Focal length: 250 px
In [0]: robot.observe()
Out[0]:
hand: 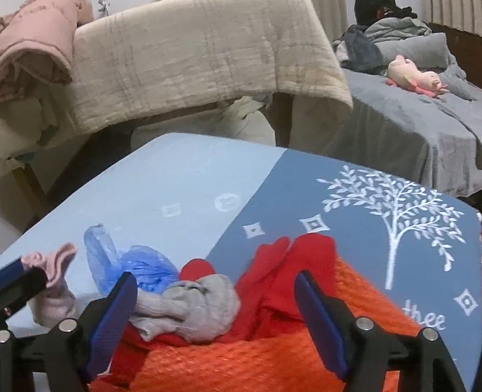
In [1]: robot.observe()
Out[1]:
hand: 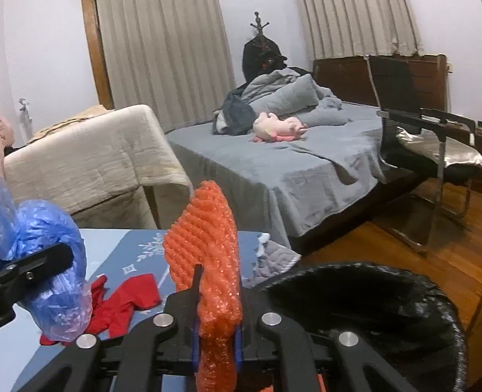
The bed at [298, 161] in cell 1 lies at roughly 1027mm from the camera.
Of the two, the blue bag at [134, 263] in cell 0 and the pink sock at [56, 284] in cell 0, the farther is the blue bag.
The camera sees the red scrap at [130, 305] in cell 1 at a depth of 341mm.
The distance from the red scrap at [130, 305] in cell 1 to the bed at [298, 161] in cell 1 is 859mm.
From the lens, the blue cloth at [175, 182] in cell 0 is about 344mm away.
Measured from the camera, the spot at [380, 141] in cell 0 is 779mm away.
